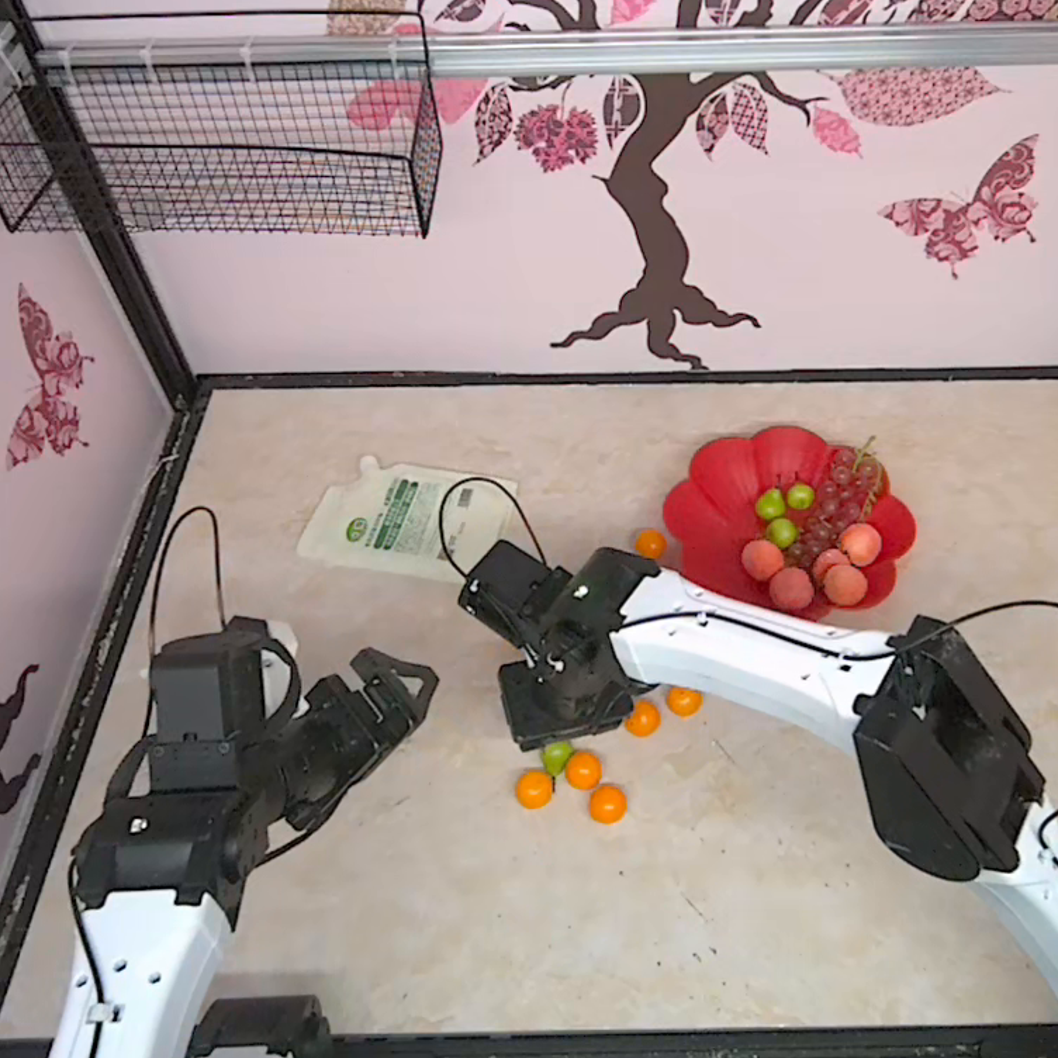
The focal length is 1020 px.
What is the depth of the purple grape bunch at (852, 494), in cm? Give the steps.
True size ≈ 12.5 cm
Endpoints: (835, 549), (868, 439)
Apparent size = √((868 − 835)² + (549 − 439)²) = 115 px
Distance from the camera = focal length × true size ÷ apparent size = 1020 × 12.5 ÷ 115 = 110.9 cm
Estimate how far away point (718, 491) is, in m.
1.10
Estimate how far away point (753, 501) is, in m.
1.10
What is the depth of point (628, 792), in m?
0.91
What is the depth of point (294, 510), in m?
1.11
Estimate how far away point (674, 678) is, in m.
0.66
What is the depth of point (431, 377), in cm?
126.9
